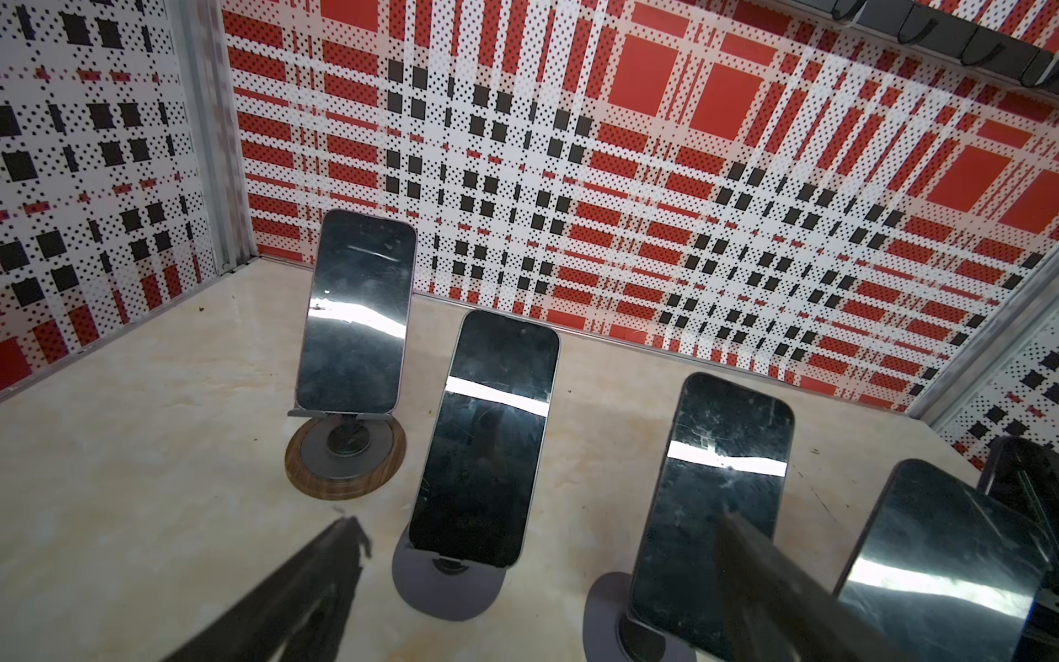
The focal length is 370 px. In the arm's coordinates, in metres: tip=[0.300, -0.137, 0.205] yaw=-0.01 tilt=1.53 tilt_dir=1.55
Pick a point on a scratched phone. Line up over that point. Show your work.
Scratched phone: at (722, 472)
Going straight down, the gripper lands: below the image
Gap right in the image ≈ 0.141 m
Gap up in the image ≈ 0.104 m
Image right, in the arm's axes = (cos(yaw), sin(yaw)) = (cos(-0.01), sin(-0.01)) = (1.000, -0.010)
Image up, in the arm's axes = (-sin(yaw), cos(yaw)) = (0.010, 1.000)
Move = gap right × image right + gap up × image up = 0.141 × (1.000, -0.010) + 0.104 × (0.010, 1.000) = (0.142, 0.103) m
Target = tip + move = (0.300, -0.137) + (0.142, 0.103) = (0.442, -0.034) m
Distance to move = √(0.142² + 0.103²) = 0.175 m
Lined up before the move (within 0.02 m)? 0.175 ≥ 0.02, so no
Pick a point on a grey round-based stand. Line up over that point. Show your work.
Grey round-based stand: at (450, 589)
Going straight down, the gripper lands: below the image
Gap right in the image ≈ -0.010 m
Gap up in the image ≈ 0.087 m
Image right, in the arm's axes = (cos(yaw), sin(yaw)) = (cos(-0.01), sin(-0.01)) = (1.000, -0.010)
Image up, in the arm's axes = (-sin(yaw), cos(yaw)) = (0.010, 1.000)
Move = gap right × image right + gap up × image up = -0.010 × (1.000, -0.010) + 0.087 × (0.010, 1.000) = (-0.009, 0.087) m
Target = tip + move = (0.300, -0.137) + (-0.009, 0.087) = (0.291, -0.050) m
Distance to move = √((-0.009)² + 0.087²) = 0.087 m
Lined up before the move (within 0.02 m)? 0.087 ≥ 0.02, so no
